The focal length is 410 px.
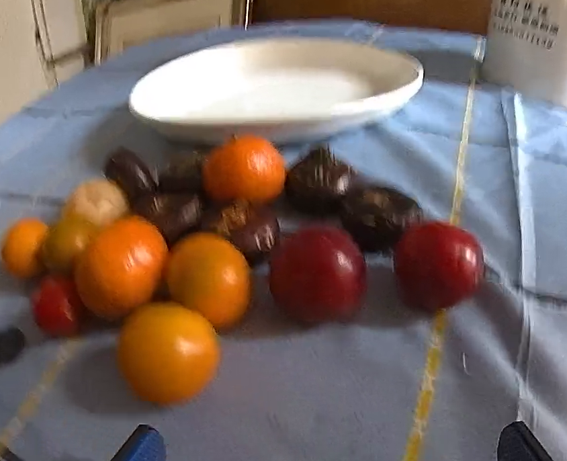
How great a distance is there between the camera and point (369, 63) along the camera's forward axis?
388mm

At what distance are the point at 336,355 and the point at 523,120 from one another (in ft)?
0.998

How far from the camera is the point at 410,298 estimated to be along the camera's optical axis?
0.162 meters

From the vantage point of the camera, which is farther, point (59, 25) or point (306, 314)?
point (59, 25)

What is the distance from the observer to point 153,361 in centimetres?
12.6

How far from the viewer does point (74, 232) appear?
0.194 meters

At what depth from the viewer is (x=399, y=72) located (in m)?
0.348

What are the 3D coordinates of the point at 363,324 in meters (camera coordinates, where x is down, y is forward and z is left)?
(0.038, 0.164, -0.033)

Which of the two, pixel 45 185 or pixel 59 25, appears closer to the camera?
pixel 45 185

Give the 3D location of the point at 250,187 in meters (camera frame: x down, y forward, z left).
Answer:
(-0.022, 0.211, 0.017)

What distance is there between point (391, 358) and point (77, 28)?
1.698 m

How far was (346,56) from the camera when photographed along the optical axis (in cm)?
41.1

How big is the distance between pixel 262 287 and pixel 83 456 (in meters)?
0.106

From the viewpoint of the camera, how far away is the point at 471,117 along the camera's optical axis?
0.331 meters

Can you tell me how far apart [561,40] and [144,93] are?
409 mm

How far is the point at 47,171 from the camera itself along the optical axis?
332 mm

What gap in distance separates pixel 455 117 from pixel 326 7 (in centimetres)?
99.4

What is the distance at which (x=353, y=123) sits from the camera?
0.901 feet

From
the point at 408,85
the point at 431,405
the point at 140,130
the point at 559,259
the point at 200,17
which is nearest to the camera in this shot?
the point at 431,405

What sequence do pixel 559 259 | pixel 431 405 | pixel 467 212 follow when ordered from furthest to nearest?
pixel 467 212
pixel 559 259
pixel 431 405

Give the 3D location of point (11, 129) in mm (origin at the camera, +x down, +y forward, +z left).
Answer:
(-154, 460, 367)

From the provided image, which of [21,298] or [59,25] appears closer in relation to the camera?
[21,298]

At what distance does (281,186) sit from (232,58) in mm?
278
